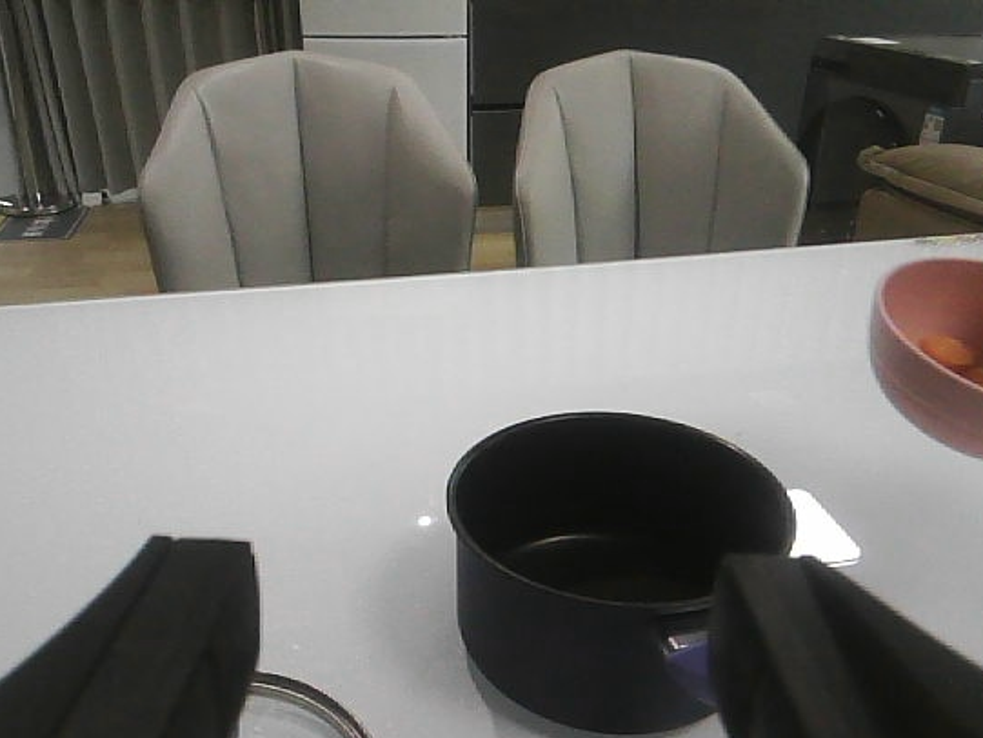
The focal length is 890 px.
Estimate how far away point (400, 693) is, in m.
0.447
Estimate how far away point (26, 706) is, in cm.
7.5
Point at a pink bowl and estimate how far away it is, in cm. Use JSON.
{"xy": [973, 300], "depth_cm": 47.6}
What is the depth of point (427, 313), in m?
0.887
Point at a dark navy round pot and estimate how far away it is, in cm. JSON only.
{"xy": [598, 522], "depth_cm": 54.6}
